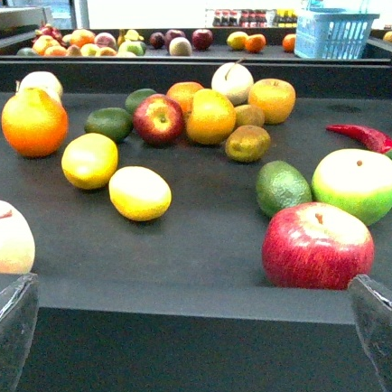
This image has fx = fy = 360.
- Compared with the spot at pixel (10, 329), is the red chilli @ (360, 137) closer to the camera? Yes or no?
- no
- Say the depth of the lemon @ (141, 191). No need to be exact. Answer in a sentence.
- That's 15 inches.
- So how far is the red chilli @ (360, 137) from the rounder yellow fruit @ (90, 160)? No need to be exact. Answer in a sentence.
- It comes to 18 inches.
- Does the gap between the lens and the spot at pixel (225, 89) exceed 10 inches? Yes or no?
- yes
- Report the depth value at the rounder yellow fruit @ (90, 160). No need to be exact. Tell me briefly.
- Around 17 inches.
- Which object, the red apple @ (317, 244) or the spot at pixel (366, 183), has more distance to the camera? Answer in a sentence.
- The spot at pixel (366, 183) sits farther back.
